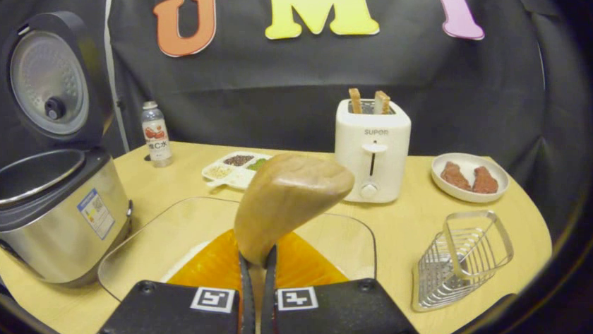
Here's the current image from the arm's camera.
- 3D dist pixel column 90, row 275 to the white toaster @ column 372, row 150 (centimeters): 44
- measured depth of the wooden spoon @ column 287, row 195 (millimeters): 89
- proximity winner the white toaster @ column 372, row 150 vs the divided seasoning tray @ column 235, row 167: white toaster
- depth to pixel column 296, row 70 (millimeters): 622
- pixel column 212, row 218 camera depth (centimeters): 36
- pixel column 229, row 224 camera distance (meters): 0.35
